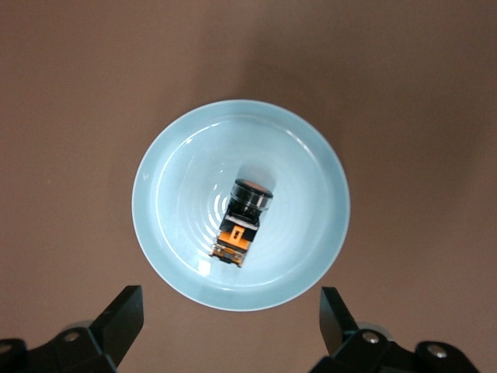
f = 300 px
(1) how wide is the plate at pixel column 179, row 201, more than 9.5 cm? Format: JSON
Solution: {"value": true}
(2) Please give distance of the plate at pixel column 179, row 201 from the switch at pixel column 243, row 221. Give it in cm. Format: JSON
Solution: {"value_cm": 6.6}
